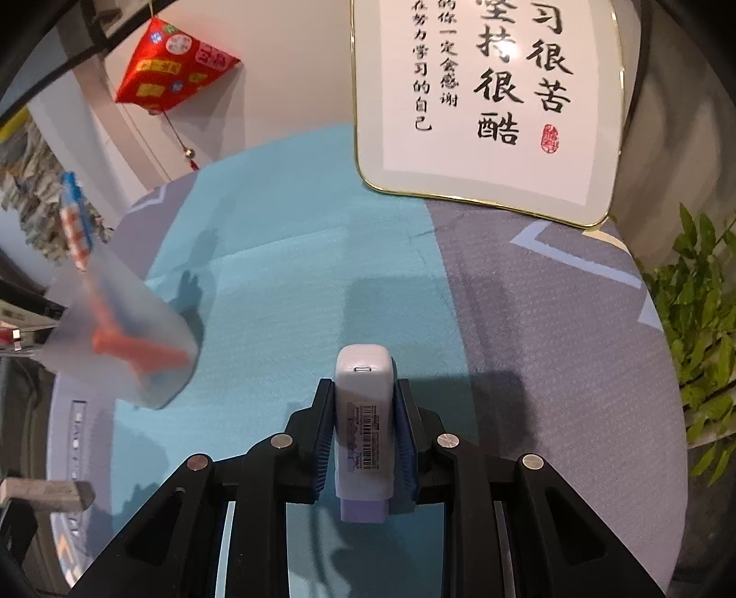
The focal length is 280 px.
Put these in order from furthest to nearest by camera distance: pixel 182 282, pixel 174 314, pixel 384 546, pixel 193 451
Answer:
pixel 182 282 → pixel 174 314 → pixel 193 451 → pixel 384 546

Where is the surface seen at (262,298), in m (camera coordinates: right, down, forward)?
(-0.065, -0.010, 0.171)

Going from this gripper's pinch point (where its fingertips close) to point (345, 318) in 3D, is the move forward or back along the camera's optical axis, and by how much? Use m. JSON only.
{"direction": "forward", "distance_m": 0.025}

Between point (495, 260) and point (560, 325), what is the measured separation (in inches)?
2.17

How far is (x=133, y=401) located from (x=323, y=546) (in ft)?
0.47

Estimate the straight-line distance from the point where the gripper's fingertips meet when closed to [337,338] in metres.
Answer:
0.04

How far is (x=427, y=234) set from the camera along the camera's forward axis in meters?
0.17

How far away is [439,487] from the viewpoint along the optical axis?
66mm

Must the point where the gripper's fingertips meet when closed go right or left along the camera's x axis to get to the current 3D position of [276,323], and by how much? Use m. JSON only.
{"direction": "left", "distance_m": 0.053}

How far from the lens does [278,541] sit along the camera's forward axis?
45mm

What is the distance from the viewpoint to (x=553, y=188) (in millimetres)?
148

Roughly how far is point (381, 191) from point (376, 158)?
0.082ft

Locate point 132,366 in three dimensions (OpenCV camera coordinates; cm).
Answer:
(-12.6, 2.8, 11.2)

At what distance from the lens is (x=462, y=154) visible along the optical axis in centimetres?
16.0

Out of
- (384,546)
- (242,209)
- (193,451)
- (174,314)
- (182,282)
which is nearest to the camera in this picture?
(384,546)

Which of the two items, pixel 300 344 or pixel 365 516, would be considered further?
pixel 300 344

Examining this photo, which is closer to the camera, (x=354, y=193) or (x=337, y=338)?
(x=337, y=338)

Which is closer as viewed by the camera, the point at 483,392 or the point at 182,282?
the point at 483,392

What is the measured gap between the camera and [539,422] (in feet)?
0.36

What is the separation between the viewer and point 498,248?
0.16m

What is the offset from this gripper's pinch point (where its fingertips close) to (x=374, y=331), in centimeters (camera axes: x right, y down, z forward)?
(0.3, -2.7, 1.8)

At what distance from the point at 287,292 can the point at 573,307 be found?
0.17 metres

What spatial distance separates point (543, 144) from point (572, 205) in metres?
0.05

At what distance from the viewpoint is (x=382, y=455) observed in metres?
0.10

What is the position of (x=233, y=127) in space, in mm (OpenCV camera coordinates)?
(-260, -367, 424)

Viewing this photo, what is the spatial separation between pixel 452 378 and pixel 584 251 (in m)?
0.13

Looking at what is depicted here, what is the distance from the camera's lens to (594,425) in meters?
0.10
